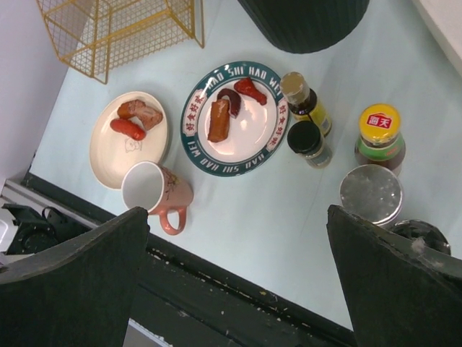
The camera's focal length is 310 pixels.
> If a bug swapped left and right in a detector, which object would it wrongly call the right one, the dark-lidded jar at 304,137 or the mug?
the mug
> Imagine showing someone this image flipped left-to-right; which object would they see farther right, the dark-lidded jar or the mug?
the mug
> Consider two statements: the yellow-capped bottle at 306,108 is to the right of the yellow cap at 380,119, and the yellow-capped bottle at 306,108 is to the left of the yellow cap at 380,119. Which statement fails, the second claim or the first claim?
the first claim
> Which image direction, left or right, takes a centred tool away from the yellow cap at 380,119?
left
> With one ping from a sonar on the camera, would it pick up the echo off the mug after the one off the yellow cap at 380,119?
yes
> If the two objects were actually the same size, which would look bigger in the image, the yellow cap at 380,119 or the mug?
the yellow cap
